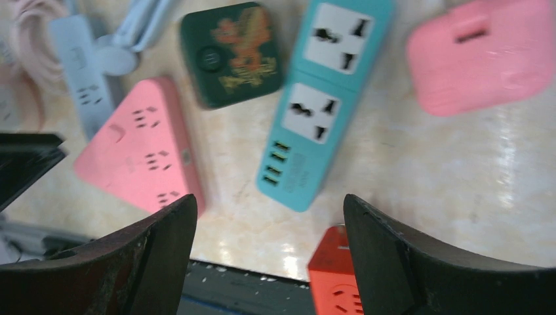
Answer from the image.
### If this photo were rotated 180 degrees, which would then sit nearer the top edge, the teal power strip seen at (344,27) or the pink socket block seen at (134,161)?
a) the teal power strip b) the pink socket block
b) the pink socket block

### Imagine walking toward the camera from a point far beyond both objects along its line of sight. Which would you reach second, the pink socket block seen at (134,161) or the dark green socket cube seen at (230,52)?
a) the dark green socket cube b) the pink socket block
a) the dark green socket cube

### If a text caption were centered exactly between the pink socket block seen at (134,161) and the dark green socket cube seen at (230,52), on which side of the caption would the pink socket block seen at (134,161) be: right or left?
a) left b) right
a) left

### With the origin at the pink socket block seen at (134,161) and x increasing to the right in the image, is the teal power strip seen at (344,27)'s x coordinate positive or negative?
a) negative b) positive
b) positive

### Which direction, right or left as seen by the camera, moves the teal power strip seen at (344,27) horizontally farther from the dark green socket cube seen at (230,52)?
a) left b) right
b) right

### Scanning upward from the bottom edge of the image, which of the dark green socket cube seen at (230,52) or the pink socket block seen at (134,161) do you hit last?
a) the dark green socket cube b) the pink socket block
a) the dark green socket cube

